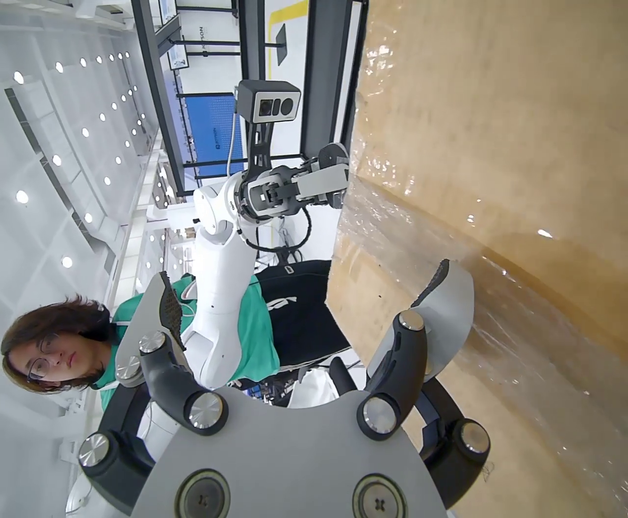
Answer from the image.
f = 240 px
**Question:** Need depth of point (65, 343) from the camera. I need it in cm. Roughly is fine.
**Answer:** approximately 54cm

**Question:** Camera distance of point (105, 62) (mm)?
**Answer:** approximately 4243mm

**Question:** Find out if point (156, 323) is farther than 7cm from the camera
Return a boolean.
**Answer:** true

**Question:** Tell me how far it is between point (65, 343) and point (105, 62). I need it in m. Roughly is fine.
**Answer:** approximately 6.23m

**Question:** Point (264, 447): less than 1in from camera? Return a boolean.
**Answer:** false

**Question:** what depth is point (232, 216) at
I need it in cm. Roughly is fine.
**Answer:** approximately 32cm

